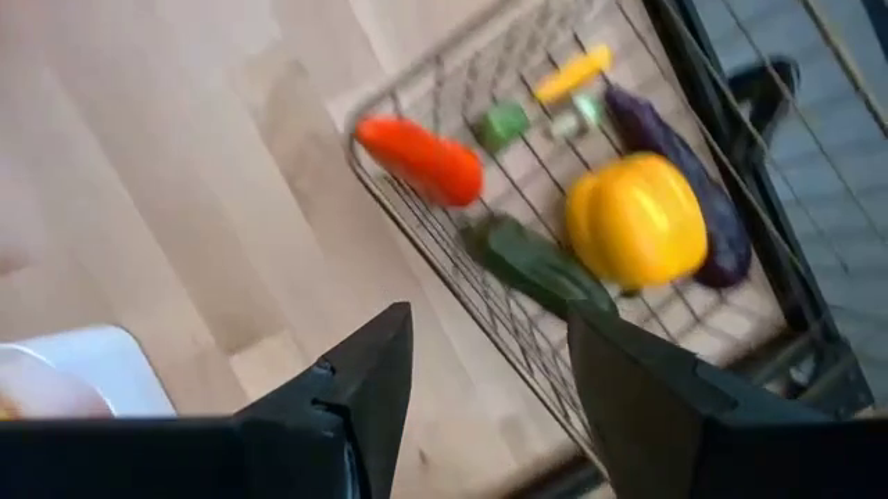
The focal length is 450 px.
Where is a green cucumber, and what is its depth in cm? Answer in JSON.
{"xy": [534, 264], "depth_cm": 30.0}
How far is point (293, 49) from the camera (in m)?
0.303
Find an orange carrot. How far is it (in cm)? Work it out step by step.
Pixel: (419, 155)
Endpoints: (407, 183), (431, 131)
Size in the image = √((431 − 407)² + (183 − 131)²) = 57 px
Real size ≈ 2.8 cm
Distance from the camera = focal length × real size / size in the image = 450 × 2.8 / 57 = 22.1 cm
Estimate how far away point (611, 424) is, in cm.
8.4
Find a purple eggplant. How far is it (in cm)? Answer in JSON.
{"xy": [718, 222], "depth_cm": 29.8}
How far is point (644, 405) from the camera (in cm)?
7.2
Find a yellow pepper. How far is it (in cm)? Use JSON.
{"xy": [637, 219], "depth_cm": 26.2}
